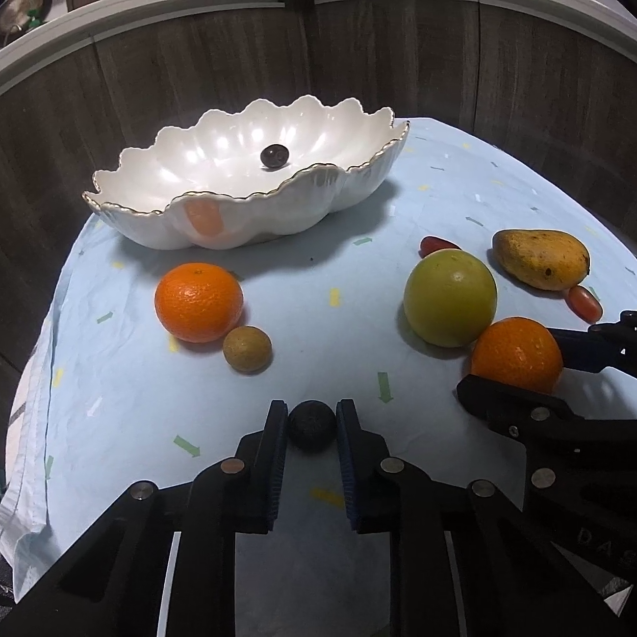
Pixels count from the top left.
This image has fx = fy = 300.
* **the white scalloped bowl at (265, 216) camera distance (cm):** 15.6
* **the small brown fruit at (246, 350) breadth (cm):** 2.4
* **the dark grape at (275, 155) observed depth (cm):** 26.3
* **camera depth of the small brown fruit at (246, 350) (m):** 0.136
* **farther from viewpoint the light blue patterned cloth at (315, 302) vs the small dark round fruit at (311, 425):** light blue patterned cloth
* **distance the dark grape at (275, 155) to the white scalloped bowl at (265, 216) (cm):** 15.5
